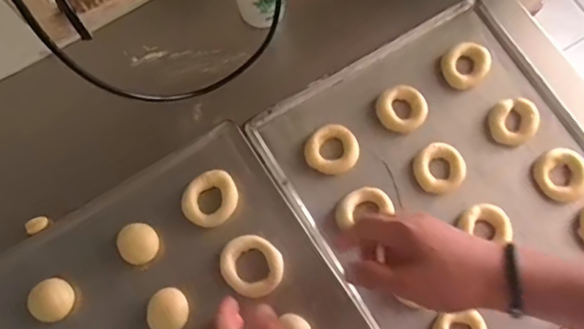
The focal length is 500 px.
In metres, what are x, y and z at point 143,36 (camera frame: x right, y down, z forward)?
(-0.180, -0.155, 0.610)

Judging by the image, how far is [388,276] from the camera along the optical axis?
0.421m

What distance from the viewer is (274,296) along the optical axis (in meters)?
0.515

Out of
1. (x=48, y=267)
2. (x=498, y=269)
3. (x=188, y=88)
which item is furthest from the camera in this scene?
(x=188, y=88)

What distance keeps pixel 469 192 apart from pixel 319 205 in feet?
0.537

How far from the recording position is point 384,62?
23.33 inches

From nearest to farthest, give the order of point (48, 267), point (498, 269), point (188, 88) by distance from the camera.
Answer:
point (498, 269), point (48, 267), point (188, 88)

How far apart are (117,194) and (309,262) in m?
0.226

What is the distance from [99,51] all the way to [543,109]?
520mm

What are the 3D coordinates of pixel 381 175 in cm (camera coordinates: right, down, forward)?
(10.1, 1.3, 56.4)

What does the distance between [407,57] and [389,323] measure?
30.1 centimetres

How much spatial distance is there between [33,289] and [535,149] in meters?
0.555

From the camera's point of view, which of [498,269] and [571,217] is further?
[571,217]

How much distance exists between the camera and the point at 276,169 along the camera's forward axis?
0.562 m

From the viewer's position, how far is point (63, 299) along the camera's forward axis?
1.678 ft

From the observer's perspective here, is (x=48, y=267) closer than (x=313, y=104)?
Yes

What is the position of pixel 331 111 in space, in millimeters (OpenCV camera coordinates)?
(46, -62, 585)

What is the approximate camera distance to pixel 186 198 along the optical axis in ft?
1.761

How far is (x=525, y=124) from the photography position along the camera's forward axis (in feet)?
1.865

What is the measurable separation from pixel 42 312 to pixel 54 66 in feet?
0.896

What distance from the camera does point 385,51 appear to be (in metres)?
0.602

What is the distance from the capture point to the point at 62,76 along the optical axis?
0.584m
